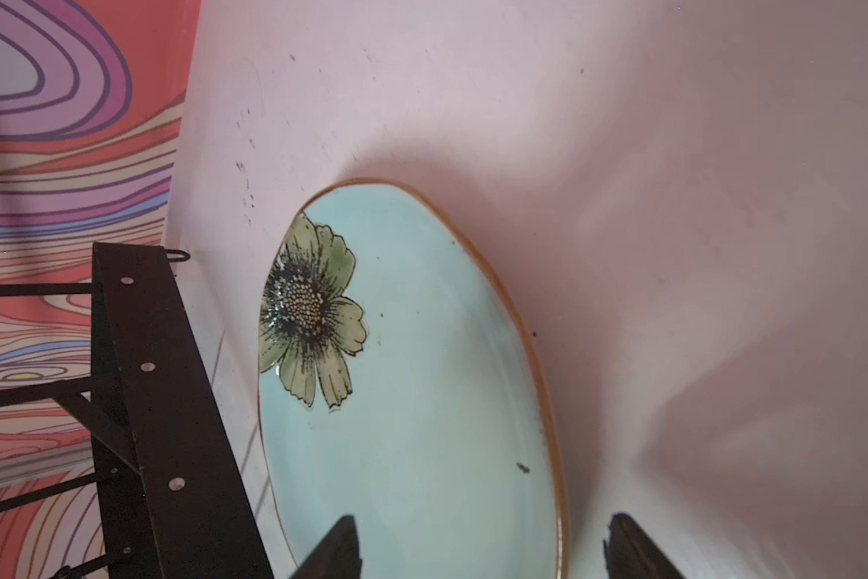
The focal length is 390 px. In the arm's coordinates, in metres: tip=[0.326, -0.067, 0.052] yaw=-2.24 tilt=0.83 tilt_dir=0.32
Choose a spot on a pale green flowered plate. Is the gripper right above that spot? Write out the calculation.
Pale green flowered plate: at (408, 425)
Going straight down, the gripper lands at: (540, 490)
Offset right in the picture ≈ -0.070 m
Offset up in the picture ≈ 0.002 m
Picture right, in the arm's axes = (cos(yaw), sin(yaw)) = (cos(-2.24), sin(-2.24)) = (-0.620, -0.784)
Picture up, in the arm's axes = (-sin(yaw), cos(yaw)) = (0.784, -0.620)
Move = offset right * picture right + offset up * picture up = -0.070 * (-0.620, -0.784) + 0.002 * (0.784, -0.620) = (0.045, 0.054) m
Goal = tip + move = (0.326, -0.067) + (0.045, 0.054) = (0.371, -0.013) m
Distance to move = sqrt(0.045^2 + 0.054^2) = 0.070 m
Lined up (within 0.02 m)? 0.070 >= 0.02, so no
